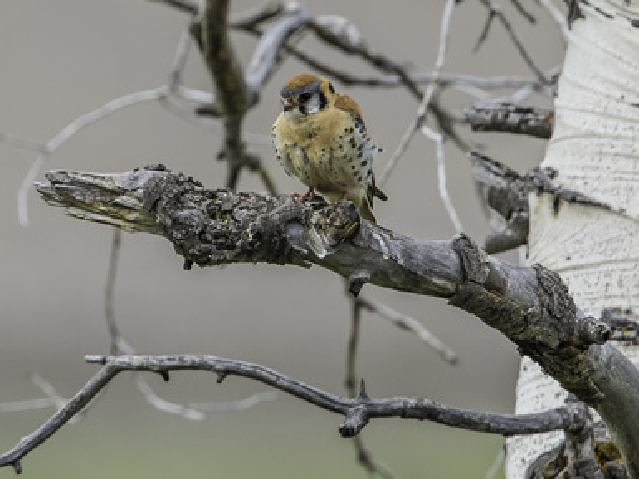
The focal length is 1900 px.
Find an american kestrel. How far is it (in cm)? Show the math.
Position in the image: (326, 143)
Edge pixels: (289, 78), (372, 221)
Apparent span = √((372 - 289)² + (221 - 78)²) = 165 px
Actual span ≈ 21.0 cm
Distance from the camera = focal length · actual span / apparent span = 1900 · 21.0 / 165 = 241.8 cm
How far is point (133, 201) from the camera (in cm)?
156.8
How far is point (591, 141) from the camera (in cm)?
207.4
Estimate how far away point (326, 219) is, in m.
1.549
